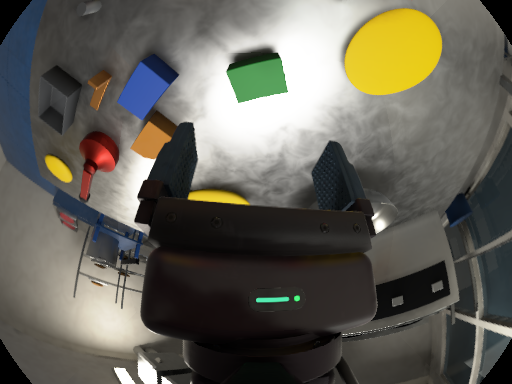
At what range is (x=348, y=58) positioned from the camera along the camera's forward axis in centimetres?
18.5

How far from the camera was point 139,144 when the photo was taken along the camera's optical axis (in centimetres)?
29.1

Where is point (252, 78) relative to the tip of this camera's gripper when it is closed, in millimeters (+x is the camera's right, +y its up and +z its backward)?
(-8, 120, -77)

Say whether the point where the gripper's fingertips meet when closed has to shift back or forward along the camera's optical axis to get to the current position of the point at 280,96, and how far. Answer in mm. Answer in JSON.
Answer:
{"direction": "forward", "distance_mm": 138}

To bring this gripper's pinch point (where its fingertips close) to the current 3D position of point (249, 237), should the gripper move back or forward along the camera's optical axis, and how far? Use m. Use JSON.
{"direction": "back", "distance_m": 0.065}

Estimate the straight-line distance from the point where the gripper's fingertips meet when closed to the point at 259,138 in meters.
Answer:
0.228

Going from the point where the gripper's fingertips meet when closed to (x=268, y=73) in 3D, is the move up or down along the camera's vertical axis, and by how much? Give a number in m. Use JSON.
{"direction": "up", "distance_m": 0.124}

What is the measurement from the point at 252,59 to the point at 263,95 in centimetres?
5.7

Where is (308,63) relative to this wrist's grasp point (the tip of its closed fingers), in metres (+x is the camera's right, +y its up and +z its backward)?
(0.076, 0.163, -0.085)

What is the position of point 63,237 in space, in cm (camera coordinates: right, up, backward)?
(-448.8, -106.1, -227.0)

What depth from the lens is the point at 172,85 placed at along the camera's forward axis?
23.7 centimetres

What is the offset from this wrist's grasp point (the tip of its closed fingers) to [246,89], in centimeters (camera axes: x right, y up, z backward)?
(-1.6, 11.1, -9.1)

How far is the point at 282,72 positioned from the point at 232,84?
0.228 ft

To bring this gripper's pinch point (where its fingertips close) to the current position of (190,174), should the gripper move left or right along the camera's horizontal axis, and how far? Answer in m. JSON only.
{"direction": "left", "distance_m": 0.048}

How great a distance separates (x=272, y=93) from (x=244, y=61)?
63 millimetres

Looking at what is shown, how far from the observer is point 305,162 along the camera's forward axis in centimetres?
40.0

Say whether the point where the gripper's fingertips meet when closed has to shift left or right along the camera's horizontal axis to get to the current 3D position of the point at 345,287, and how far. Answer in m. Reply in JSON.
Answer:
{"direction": "right", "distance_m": 0.031}

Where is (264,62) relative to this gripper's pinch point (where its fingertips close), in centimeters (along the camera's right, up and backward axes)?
(0.8, 13.3, -5.7)

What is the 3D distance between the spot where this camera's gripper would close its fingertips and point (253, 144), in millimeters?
238

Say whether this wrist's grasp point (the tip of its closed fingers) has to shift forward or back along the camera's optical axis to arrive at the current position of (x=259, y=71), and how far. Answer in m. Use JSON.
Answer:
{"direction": "forward", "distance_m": 0.068}
